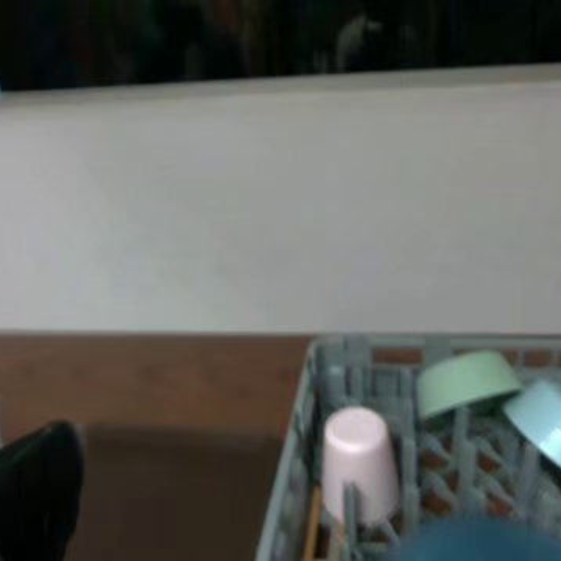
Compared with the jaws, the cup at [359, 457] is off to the right.
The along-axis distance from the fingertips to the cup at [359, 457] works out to 25.9 cm.
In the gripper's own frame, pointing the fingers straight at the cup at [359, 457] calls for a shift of 3.1 cm to the right and 24.9 cm down.
